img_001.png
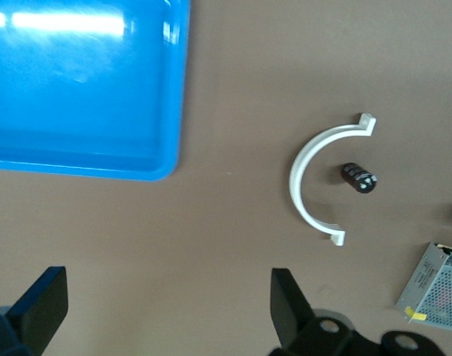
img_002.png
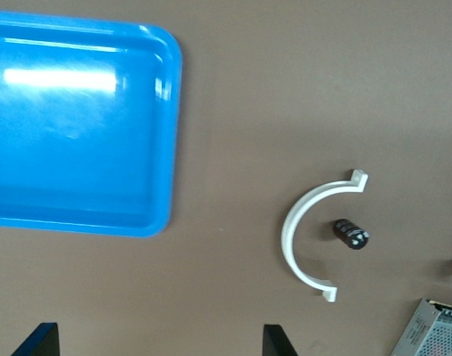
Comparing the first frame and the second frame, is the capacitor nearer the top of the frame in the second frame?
No.
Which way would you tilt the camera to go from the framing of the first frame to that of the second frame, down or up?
Up.
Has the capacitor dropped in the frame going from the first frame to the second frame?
Yes.
